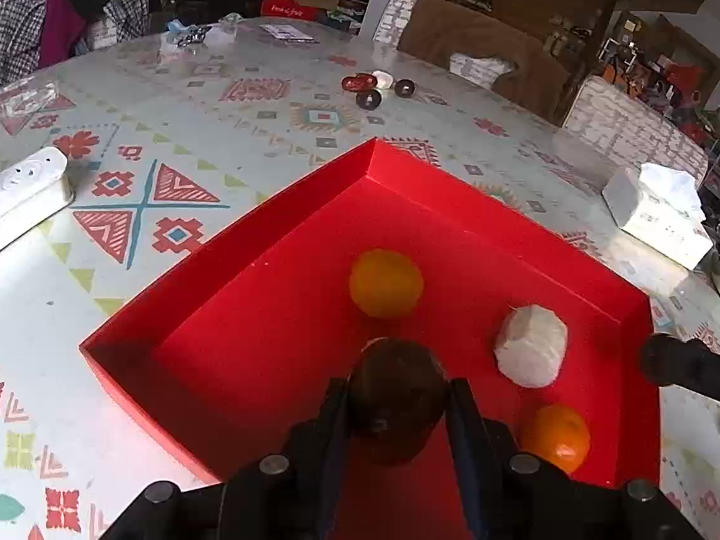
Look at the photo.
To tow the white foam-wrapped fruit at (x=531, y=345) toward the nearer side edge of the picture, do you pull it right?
Yes.
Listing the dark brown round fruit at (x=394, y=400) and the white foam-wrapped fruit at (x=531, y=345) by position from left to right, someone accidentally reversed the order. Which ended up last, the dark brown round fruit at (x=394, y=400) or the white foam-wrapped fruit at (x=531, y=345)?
The dark brown round fruit.
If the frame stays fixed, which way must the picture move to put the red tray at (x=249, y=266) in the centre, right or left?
Right.
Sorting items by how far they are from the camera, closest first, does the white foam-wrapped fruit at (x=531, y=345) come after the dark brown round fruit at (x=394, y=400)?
Yes.
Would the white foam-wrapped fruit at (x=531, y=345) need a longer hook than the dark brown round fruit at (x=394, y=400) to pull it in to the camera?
Yes.
